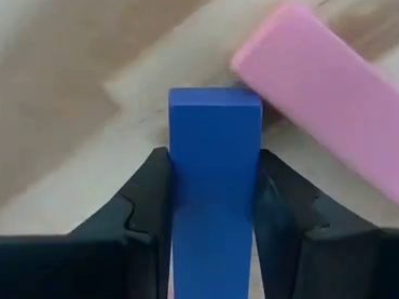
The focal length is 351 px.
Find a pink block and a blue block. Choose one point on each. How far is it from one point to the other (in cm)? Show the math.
Pink block: pixel (358, 116), depth ≈ 10.2 cm
Blue block: pixel (214, 164), depth ≈ 9.8 cm
Offset in the image plane ≈ 4.5 cm
Depth offset = 10.2 - 9.8 = 0.4 cm
Total distance = √(offset in the image plane² + depth offset²) = √(4.5² + 0.4²) = 4.5 cm
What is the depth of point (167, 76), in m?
0.12
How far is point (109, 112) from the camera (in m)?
0.13
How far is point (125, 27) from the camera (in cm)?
11.5
